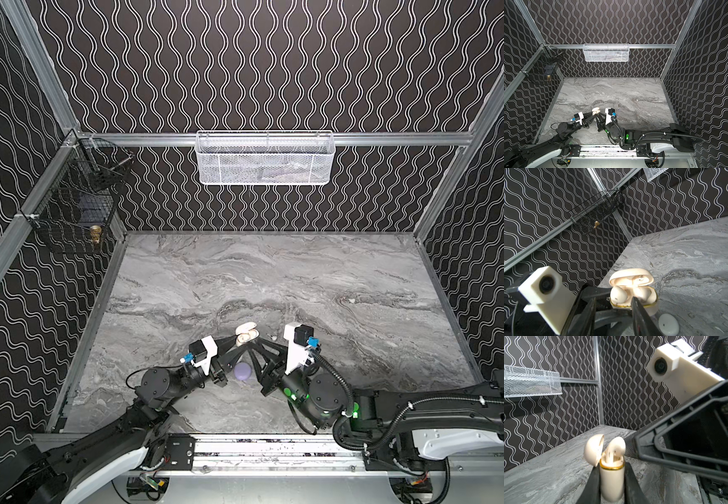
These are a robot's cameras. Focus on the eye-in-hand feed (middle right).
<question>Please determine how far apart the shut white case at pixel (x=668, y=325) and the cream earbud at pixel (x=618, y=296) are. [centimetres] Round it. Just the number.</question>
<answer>25</answer>
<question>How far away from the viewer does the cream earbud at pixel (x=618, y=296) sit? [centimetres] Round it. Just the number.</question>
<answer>10</answer>
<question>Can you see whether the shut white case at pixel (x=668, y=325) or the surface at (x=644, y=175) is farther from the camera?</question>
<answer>surface at (x=644, y=175)</answer>
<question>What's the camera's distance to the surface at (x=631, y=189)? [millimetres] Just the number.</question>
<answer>641</answer>
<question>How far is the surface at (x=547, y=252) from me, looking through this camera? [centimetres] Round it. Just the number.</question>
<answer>49</answer>
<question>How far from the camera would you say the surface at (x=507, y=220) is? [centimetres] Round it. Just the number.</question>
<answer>40</answer>
